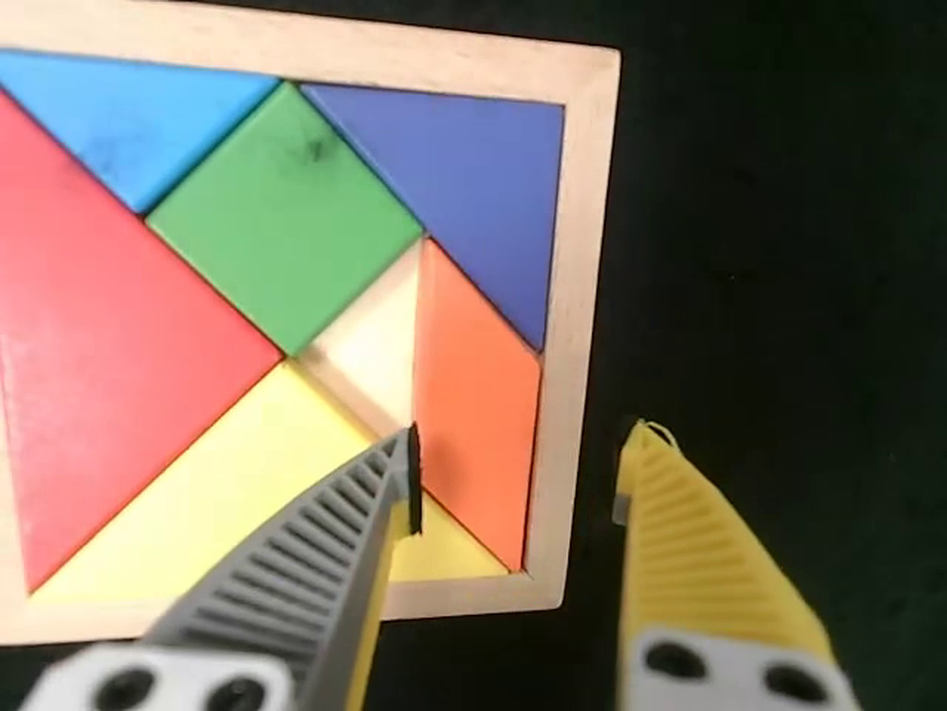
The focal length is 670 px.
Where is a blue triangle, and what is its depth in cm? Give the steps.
Location: (468, 162)
Edges: (419, 219), (548, 104)
Size in pixels = √((548 − 419)² + (219 − 104)²) = 173 px
Actual size ≈ 3.3 cm
Depth = focal length × actual size ÷ size in pixels = 670 × 3.3 ÷ 173 = 12.8 cm
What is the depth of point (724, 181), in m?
0.141
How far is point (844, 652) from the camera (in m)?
0.177
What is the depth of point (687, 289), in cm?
14.6
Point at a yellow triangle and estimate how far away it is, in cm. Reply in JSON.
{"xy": [446, 551], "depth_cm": 14.9}
